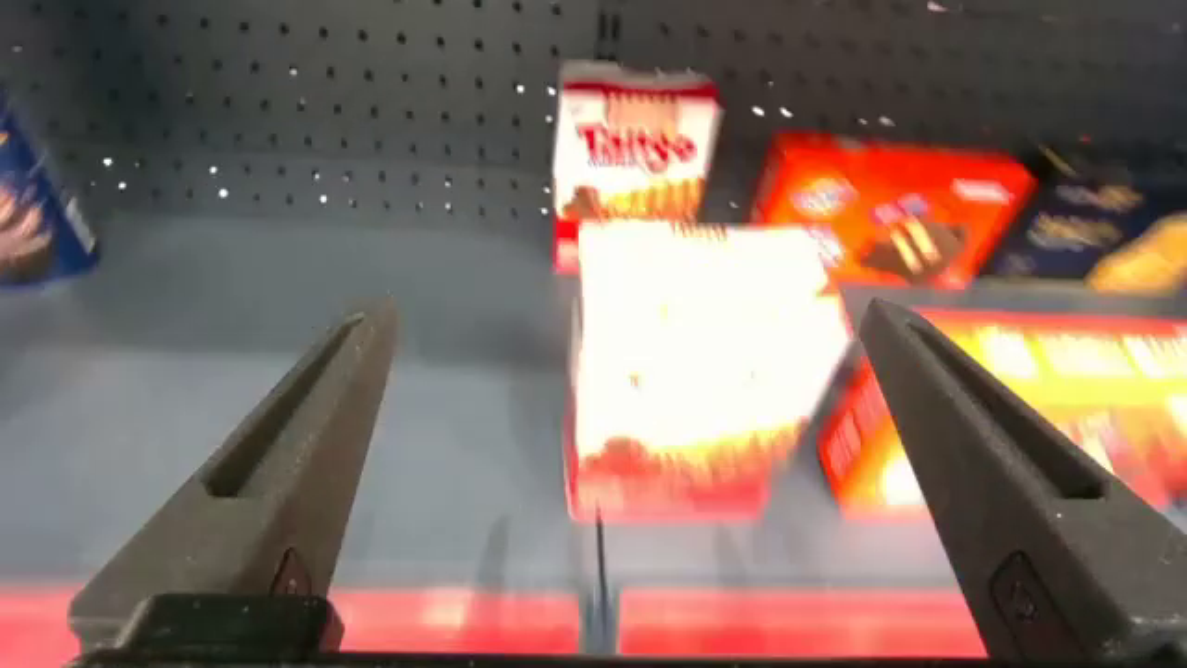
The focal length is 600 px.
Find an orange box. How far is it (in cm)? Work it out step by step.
Position in the image: (904, 206)
Edge pixels: (883, 283), (899, 144)
Size in pixels = √((899 − 883)² + (283 − 144)²) = 140 px
Real size ≈ 10.8 cm
Distance from the camera = focal length × real size / size in pixels = 600 × 10.8 / 140 = 46.3 cm
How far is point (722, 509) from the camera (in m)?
0.314
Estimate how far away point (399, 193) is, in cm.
48.2
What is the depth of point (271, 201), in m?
0.465
